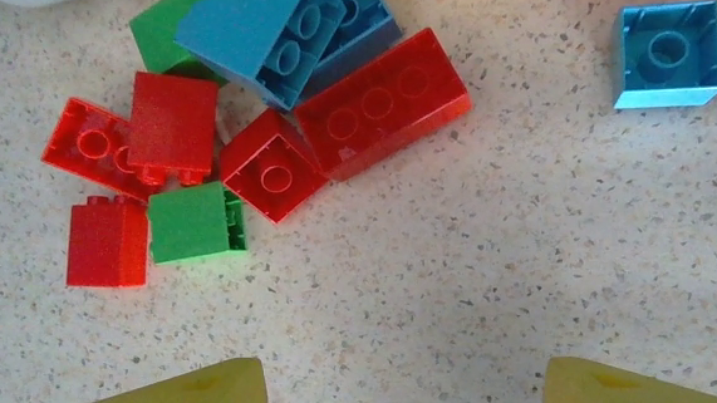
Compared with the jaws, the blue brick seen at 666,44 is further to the right in the image.
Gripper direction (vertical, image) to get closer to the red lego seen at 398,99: up.
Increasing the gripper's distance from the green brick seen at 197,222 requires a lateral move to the right.
